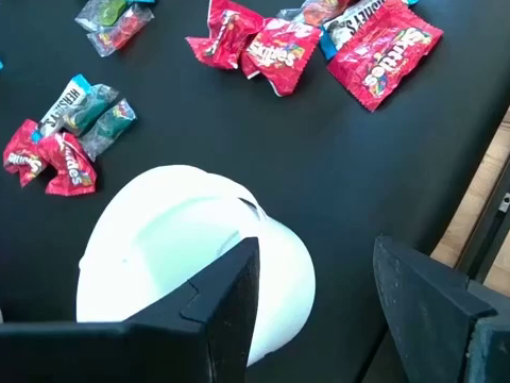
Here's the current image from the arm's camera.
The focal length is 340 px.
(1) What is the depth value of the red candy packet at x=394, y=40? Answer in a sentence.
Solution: It's 28.9 cm away.
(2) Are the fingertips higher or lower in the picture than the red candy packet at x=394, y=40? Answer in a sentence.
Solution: The fingertips are lower in the picture.
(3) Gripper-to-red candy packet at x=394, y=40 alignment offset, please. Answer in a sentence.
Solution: 7.8 cm to the right and 7.3 cm up should do it.
